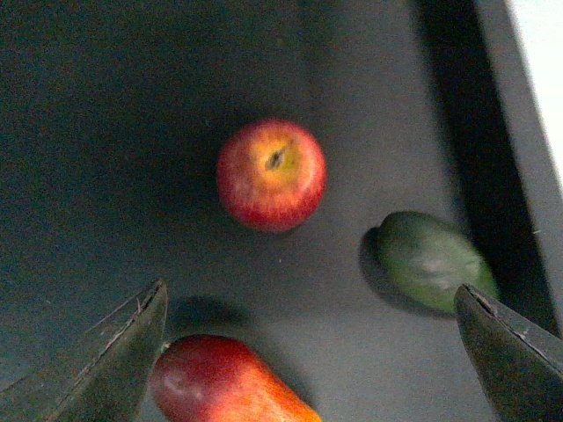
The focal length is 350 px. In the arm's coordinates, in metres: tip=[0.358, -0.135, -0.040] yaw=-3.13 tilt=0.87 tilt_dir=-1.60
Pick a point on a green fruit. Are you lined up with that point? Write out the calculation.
Green fruit: pixel (433, 261)
Going straight down, the gripper lands at: (277, 323)
Error right in the picture ~ 0.100 m
Error up in the picture ~ 0.038 m
Picture right, in the arm's axes = (cos(yaw), sin(yaw)) = (cos(-3.13), sin(-3.13)) = (-1.000, -0.012)
Picture up, in the arm's axes = (-sin(yaw), cos(yaw)) = (0.012, -1.000)
Move = error right * picture right + error up * picture up = 0.100 * (-1.000, -0.012) + 0.038 * (0.012, -1.000) = (-0.100, -0.039) m
Goal = tip + move = (0.358, -0.135) + (-0.100, -0.039) = (0.258, -0.174) m
Distance to move = sqrt((-0.100)**2 + (-0.039)**2) = 0.107 m
Lined up (within 0.02 m)? 0.107 >= 0.02, so no
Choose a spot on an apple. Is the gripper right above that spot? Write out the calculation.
Apple: pixel (270, 174)
Going straight down, the gripper lands at: (277, 323)
Error right in the picture ~ -0.010 m
Error up in the picture ~ 0.084 m
Picture right, in the arm's axes = (cos(yaw), sin(yaw)) = (cos(-3.13), sin(-3.13)) = (-1.000, -0.012)
Picture up, in the arm's axes = (-sin(yaw), cos(yaw)) = (0.012, -1.000)
Move = error right * picture right + error up * picture up = -0.010 * (-1.000, -0.012) + 0.084 * (0.012, -1.000) = (0.011, -0.084) m
Goal = tip + move = (0.358, -0.135) + (0.011, -0.084) = (0.369, -0.219) m
Distance to move = sqrt(0.011**2 + (-0.084)**2) = 0.085 m
Lined up (within 0.02 m)? 0.085 >= 0.02, so no
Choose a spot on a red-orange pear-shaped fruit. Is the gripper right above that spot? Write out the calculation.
Red-orange pear-shaped fruit: pixel (225, 382)
Going straight down, the gripper lands at: (277, 323)
Error right in the picture ~ -0.032 m
Error up in the picture ~ -0.037 m
Picture right, in the arm's axes = (cos(yaw), sin(yaw)) = (cos(-3.13), sin(-3.13)) = (-1.000, -0.012)
Picture up, in the arm's axes = (-sin(yaw), cos(yaw)) = (0.012, -1.000)
Move = error right * picture right + error up * picture up = -0.032 * (-1.000, -0.012) + (-0.037) * (0.012, -1.000) = (0.032, 0.037) m
Goal = tip + move = (0.358, -0.135) + (0.032, 0.037) = (0.390, -0.098) m
Distance to move = sqrt(0.032**2 + 0.037**2) = 0.049 m
Lined up (within 0.02 m)? 0.049 >= 0.02, so no
